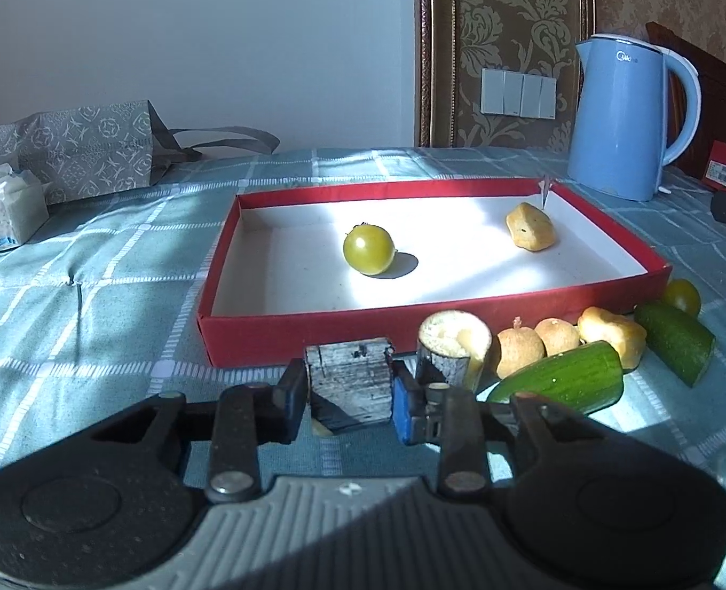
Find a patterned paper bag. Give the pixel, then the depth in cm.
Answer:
(78, 157), 41.1 cm

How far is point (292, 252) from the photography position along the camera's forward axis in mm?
308

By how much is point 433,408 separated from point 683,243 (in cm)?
43.4

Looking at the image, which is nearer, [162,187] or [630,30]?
[162,187]

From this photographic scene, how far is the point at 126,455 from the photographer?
0.202ft

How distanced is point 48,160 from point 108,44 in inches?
14.27

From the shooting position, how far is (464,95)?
0.661 meters

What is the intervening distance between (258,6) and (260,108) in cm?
20.6

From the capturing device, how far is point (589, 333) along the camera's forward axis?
0.190m

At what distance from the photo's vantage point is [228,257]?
267 mm

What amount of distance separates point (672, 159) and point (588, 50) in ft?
0.665

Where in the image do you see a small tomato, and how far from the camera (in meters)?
(683, 296), 0.212 meters

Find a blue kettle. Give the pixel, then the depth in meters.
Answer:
(623,113), 0.418 meters

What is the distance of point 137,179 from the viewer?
1.416 feet

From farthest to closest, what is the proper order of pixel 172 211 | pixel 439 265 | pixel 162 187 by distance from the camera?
pixel 162 187
pixel 172 211
pixel 439 265

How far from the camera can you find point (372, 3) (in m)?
0.589

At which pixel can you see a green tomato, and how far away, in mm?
(369, 249), 261 mm

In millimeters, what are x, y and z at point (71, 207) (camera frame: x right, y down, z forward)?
(-395, -113, 424)

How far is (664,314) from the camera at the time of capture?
7.94 inches

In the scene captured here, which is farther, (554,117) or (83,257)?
(554,117)

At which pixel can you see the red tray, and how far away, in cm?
[308,327], 19.0 cm

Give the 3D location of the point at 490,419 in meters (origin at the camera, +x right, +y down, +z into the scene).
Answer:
(0.032, 0.031, 0.092)
